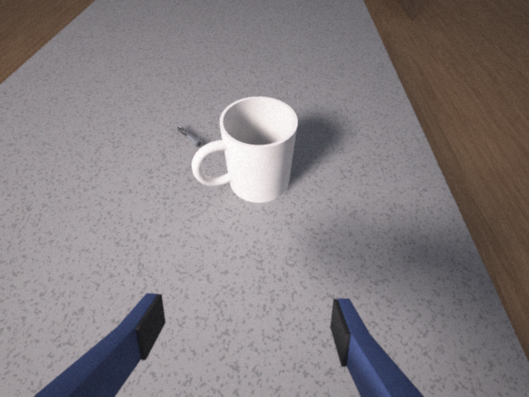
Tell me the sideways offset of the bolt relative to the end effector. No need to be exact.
Left 10 cm.

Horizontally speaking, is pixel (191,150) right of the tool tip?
No.

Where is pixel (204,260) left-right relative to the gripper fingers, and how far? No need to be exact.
Left 6 cm.

